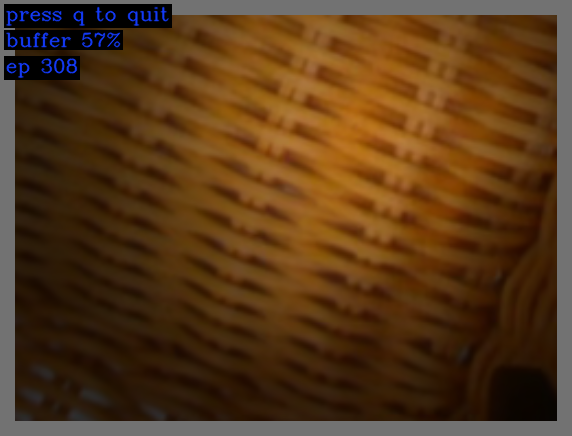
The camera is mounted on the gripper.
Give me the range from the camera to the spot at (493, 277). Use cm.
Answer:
16.9 cm
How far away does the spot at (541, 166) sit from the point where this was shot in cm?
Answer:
16.2 cm
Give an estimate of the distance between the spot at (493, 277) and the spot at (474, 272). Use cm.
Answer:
0.4 cm
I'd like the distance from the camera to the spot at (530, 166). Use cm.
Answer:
16.2 cm
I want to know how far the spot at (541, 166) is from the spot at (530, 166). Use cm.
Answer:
0.2 cm
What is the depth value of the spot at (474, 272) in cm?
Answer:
17.0 cm
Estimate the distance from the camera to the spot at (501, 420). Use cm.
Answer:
10.7 cm
